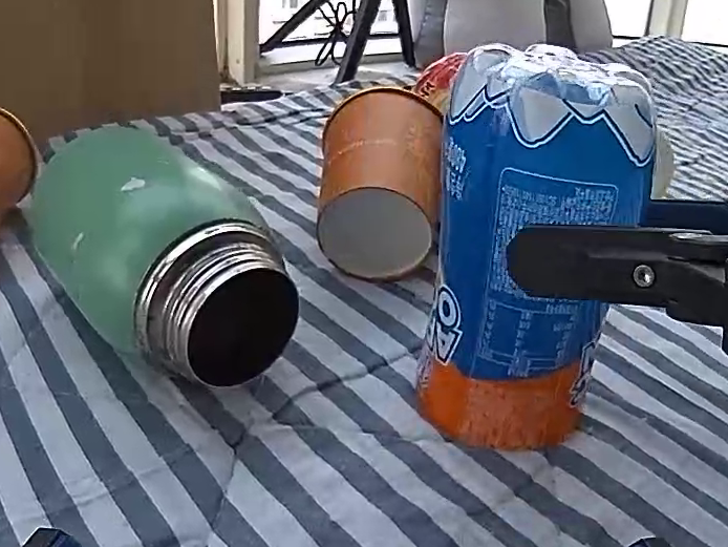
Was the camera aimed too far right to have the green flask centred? yes
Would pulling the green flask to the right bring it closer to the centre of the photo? yes
